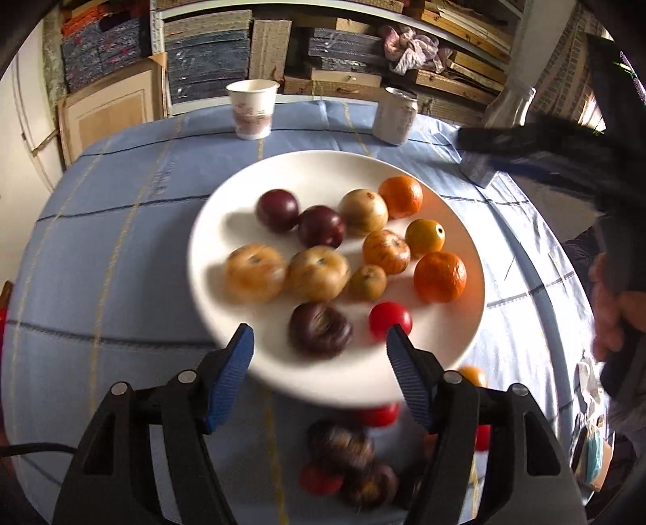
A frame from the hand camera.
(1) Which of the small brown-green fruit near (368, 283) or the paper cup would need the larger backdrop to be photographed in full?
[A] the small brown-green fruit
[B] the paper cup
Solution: [B] the paper cup
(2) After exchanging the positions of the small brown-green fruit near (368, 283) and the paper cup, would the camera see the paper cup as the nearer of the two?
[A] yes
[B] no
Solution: [A] yes
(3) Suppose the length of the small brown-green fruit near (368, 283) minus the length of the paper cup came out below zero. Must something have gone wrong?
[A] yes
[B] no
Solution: [B] no
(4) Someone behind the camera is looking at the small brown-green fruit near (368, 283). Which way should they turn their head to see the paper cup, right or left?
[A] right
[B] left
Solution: [B] left
